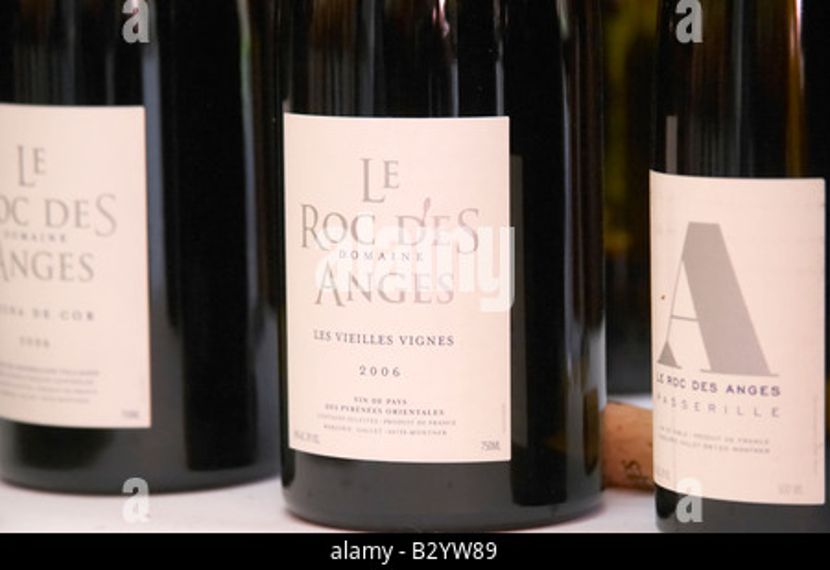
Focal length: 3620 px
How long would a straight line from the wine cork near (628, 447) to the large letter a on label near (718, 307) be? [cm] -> That's roughly 9.2 centimeters.
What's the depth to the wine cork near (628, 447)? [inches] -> Looks like 40.0 inches.
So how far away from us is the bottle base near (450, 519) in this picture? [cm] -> Roughly 97.0 centimeters.
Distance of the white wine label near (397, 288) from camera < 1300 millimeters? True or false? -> True.
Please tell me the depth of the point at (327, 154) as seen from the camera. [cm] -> Looks like 96.7 centimeters.
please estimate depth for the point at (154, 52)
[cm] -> I'd estimate 101.8 centimeters.
